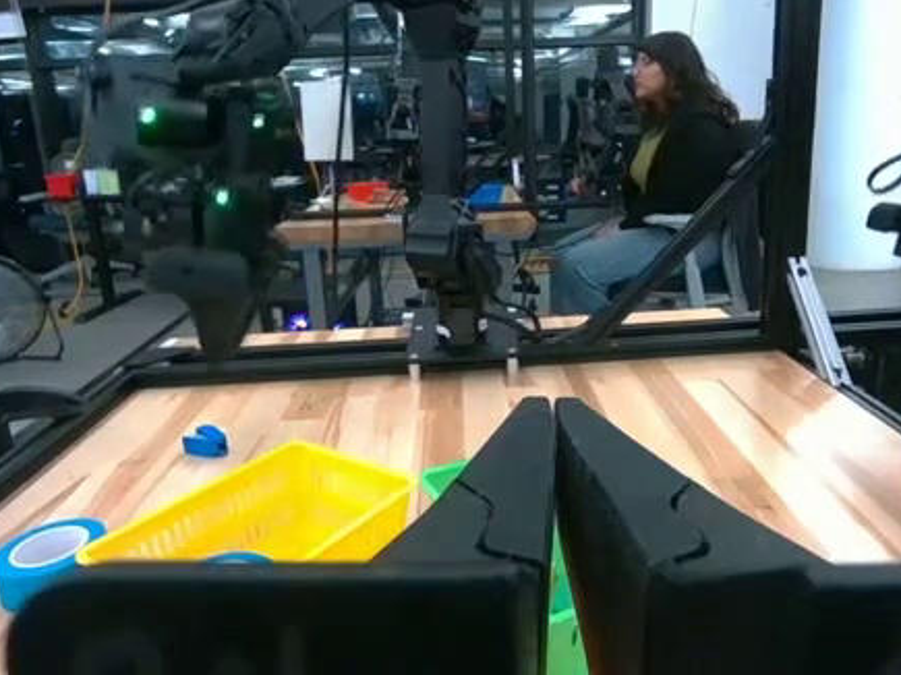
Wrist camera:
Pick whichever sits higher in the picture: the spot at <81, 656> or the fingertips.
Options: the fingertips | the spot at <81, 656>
the fingertips
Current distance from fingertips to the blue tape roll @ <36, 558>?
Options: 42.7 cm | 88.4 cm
42.7 cm
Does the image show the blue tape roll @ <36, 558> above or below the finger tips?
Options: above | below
below
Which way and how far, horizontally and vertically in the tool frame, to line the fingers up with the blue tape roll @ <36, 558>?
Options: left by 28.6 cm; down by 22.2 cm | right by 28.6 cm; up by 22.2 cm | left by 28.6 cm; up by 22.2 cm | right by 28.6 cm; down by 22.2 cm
left by 28.6 cm; down by 22.2 cm
